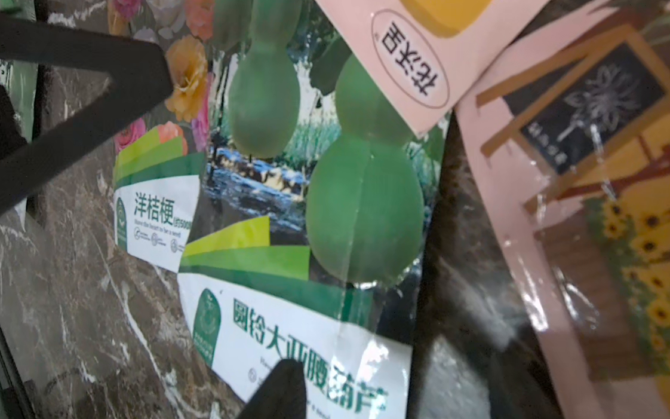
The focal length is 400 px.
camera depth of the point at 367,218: 4.6 inches.
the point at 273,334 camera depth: 5.8 inches.
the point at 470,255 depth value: 4.0 inches.
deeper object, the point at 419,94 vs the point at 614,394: The point at 419,94.
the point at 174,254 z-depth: 8.0 inches.
